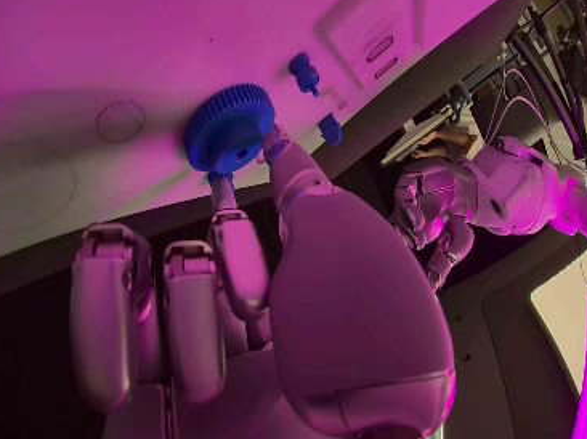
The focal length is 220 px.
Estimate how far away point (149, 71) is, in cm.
7.0
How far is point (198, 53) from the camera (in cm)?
7.8
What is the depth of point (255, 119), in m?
0.124
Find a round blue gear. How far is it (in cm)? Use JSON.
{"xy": [223, 133], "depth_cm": 11.7}
